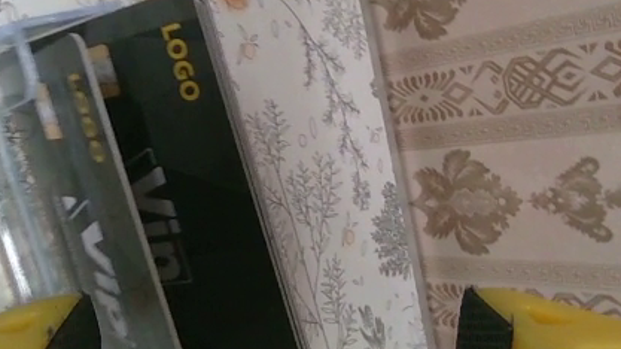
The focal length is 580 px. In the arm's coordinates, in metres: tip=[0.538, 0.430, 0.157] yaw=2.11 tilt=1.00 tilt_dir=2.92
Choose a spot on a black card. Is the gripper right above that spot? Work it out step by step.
Black card: at (218, 233)
Going straight down, the gripper lands at: (149, 302)
Offset right in the image ≈ 0.011 m
Offset up in the image ≈ 0.013 m
Image right, in the arm's axes = (cos(yaw), sin(yaw)) = (cos(2.11), sin(2.11)) = (-0.513, 0.858)
Image up, in the arm's axes = (-sin(yaw), cos(yaw)) = (-0.858, -0.513)
Move = offset right × image right + offset up × image up = 0.011 × (-0.513, 0.858) + 0.013 × (-0.858, -0.513) = (-0.017, 0.003) m
Target = tip + move = (0.538, 0.430) + (-0.017, 0.003) = (0.521, 0.433) m
Length of the move = √((-0.017)² + 0.003²) = 0.017 m
Lined up (within 0.02 m)? 0.017 < 0.02, so yes
